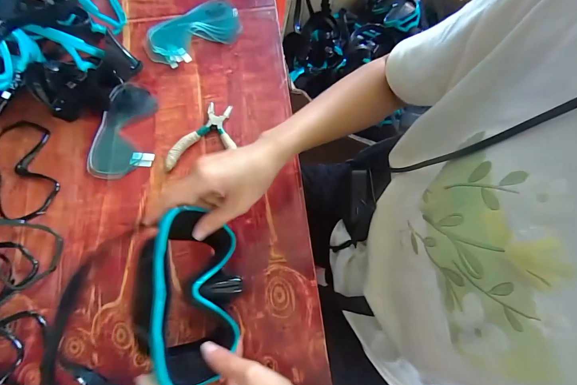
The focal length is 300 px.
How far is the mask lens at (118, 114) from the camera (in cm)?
45.1
